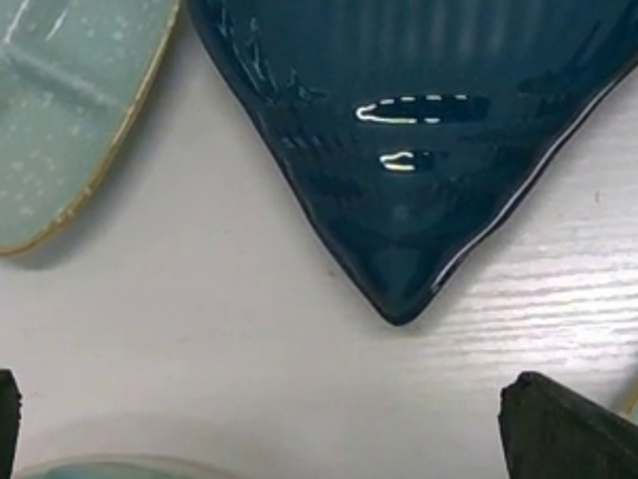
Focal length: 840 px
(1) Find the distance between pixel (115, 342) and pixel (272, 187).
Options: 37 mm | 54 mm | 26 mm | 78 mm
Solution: 78 mm
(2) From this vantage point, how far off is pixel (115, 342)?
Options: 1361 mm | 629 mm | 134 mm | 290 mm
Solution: 290 mm
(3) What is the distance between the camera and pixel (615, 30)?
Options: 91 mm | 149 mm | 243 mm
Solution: 243 mm
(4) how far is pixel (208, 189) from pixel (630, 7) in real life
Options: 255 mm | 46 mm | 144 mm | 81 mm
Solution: 144 mm
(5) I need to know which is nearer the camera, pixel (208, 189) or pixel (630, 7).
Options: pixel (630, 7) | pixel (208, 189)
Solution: pixel (630, 7)
